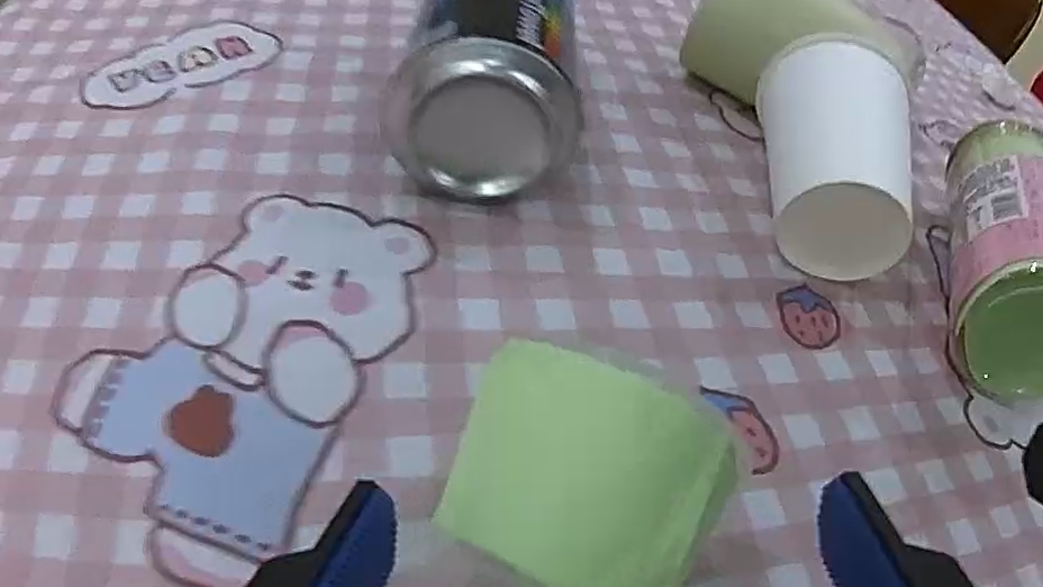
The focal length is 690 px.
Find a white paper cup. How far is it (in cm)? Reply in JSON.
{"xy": [840, 163], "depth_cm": 23.3}
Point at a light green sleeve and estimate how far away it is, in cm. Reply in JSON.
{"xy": [587, 484], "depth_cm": 11.8}
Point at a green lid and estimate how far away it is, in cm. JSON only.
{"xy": [1025, 277], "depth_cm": 21.2}
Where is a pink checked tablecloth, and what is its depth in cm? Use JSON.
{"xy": [70, 186], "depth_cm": 19.3}
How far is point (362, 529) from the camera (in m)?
0.100
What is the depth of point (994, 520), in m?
0.206
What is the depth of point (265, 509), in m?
0.149
